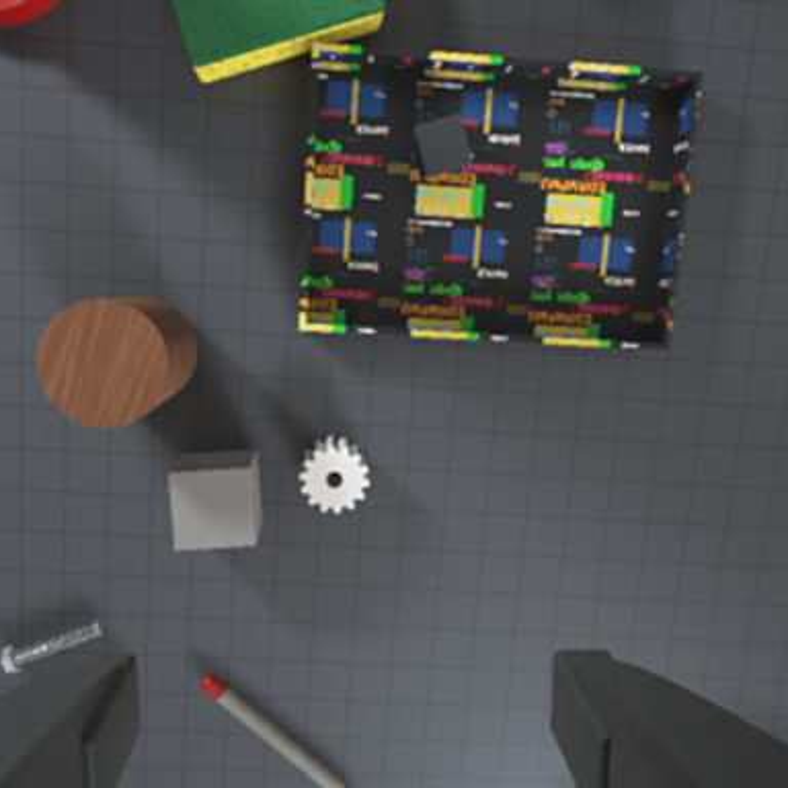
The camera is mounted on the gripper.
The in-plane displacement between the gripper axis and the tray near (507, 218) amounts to 8.2 centimetres right and 10.1 centimetres up.
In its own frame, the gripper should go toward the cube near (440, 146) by 4.5 centimetres right and 13.1 centimetres up.
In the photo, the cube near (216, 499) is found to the left of the gripper.
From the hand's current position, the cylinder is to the left.
